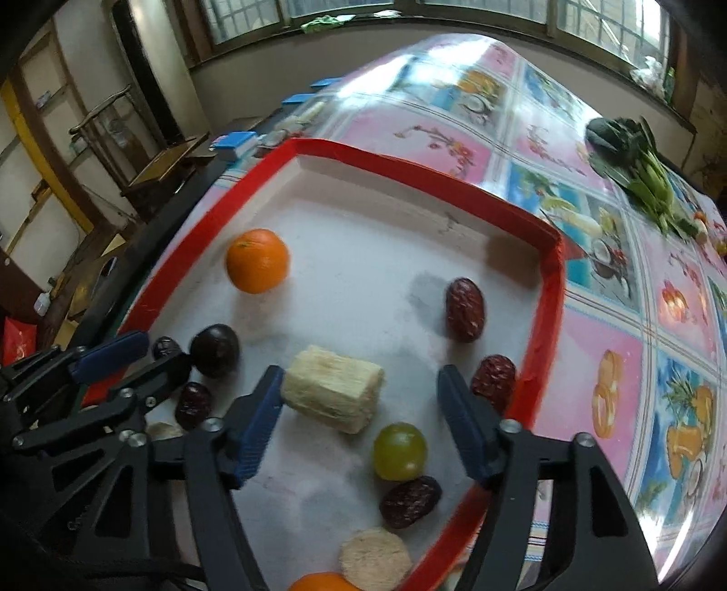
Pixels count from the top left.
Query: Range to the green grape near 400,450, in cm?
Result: 10 centimetres or so.
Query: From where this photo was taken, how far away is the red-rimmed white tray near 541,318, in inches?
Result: Depth: 5 inches.
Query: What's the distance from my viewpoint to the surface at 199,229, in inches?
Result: It's about 6 inches away.
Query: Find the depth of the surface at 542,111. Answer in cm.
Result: That's 24 centimetres.
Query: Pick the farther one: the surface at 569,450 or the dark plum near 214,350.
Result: The dark plum near 214,350 is farther.
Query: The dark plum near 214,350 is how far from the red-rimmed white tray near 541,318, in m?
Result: Somewhere around 0.16 metres.
